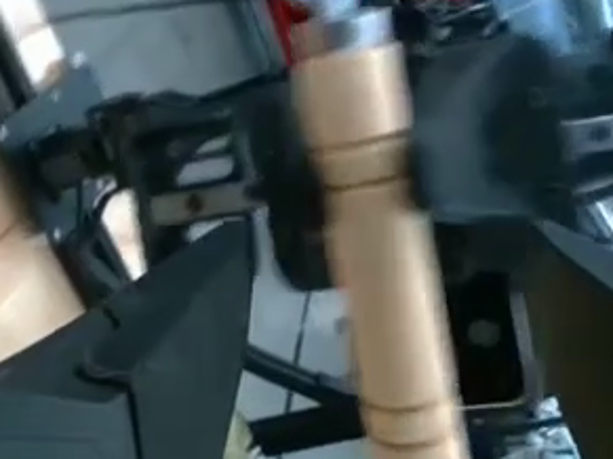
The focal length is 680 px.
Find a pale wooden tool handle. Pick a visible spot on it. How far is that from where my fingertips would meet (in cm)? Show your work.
Where the fingertips would meet: at (393, 258), depth: about 11.0 cm
Pale wooden tool handle: at (350, 87), depth: about 12.3 cm
Forward = object depth - fingertip depth = 12.3 - 11.0 = 1.3 cm
Right of the fingertips: about -0.6 cm
Down from the fingertips: about -2.8 cm
Total distance = sqrt(forward^2 + right^2 + down^2) = sqrt(1.3^2 + (-0.6)^2 + (-2.8)^2) = 3.1 cm
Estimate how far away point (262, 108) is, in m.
0.194
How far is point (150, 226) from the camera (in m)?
0.217
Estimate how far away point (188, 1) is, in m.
3.595
